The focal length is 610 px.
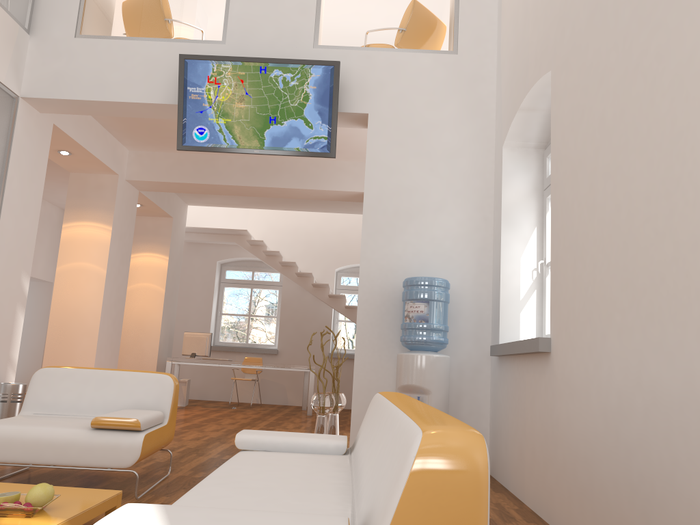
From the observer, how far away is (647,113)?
7.70 ft

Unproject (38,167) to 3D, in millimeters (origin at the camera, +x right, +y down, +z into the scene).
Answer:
(-3000, -912, 5841)

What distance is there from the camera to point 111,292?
7670mm

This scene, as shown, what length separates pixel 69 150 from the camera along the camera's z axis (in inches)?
269

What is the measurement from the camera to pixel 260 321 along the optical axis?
44.6ft

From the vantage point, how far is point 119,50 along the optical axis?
5533 mm

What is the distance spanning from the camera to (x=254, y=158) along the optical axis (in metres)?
7.90

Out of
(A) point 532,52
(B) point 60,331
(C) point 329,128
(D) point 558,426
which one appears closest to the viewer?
(D) point 558,426

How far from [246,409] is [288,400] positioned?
1.68 m

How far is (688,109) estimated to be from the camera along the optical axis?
2.04 metres

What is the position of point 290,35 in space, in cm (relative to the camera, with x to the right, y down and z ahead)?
(-54, -207, 552)

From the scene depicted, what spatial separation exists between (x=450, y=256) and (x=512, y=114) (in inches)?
49.3

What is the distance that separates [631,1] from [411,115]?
2894 millimetres

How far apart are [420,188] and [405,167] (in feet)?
0.74

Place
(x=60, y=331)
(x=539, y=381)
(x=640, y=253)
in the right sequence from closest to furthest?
(x=640, y=253)
(x=539, y=381)
(x=60, y=331)

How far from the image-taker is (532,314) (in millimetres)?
4737

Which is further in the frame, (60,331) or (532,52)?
(60,331)

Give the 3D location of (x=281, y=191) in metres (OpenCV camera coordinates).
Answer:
(-0.91, -0.93, 8.00)

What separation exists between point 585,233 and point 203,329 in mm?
9500

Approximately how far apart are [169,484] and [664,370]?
288 centimetres

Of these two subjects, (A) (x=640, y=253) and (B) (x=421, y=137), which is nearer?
(A) (x=640, y=253)

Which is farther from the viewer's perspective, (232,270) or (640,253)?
(232,270)

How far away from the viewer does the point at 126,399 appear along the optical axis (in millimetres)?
3855
